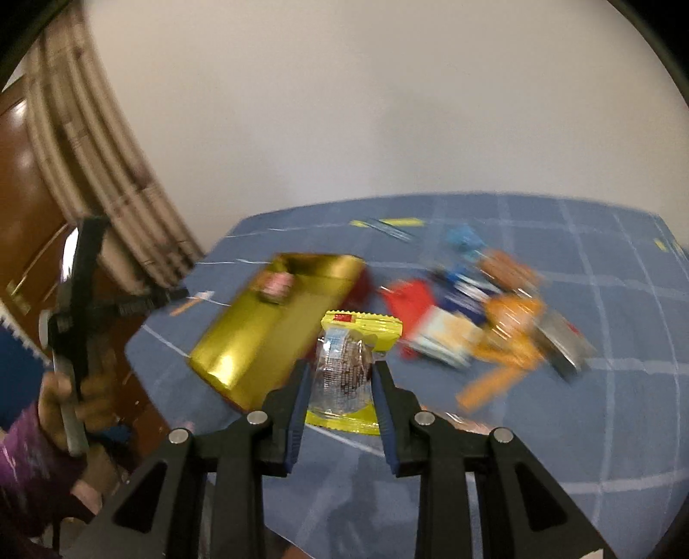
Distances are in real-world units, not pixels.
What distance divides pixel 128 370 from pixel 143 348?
0.886 metres

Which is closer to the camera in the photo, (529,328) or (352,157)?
(529,328)

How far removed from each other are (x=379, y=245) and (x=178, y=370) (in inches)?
15.98

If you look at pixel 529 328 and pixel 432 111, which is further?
pixel 432 111

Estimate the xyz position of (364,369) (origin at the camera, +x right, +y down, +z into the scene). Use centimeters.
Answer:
(1.1, 3.2, 11.3)

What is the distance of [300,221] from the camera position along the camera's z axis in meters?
0.620

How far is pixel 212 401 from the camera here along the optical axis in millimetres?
308

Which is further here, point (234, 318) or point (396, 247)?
point (396, 247)

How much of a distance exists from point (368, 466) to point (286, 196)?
26.93 inches

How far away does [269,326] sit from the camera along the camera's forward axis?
38.0 centimetres

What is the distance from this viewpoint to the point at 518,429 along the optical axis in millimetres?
167

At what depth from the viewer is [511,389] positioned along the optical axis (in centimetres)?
19.5

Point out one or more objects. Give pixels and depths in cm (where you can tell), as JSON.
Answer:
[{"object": "yellow-edged clear snack packet", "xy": [349, 370]}, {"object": "gold tray", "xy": [259, 336], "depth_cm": 37.3}]

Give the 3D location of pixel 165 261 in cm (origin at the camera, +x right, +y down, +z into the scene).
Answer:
(-81.5, -17.0, 103.5)

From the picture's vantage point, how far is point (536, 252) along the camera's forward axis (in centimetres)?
29.3

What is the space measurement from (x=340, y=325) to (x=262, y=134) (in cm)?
64.7

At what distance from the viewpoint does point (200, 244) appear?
3.746 feet

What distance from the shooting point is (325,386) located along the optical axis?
109mm
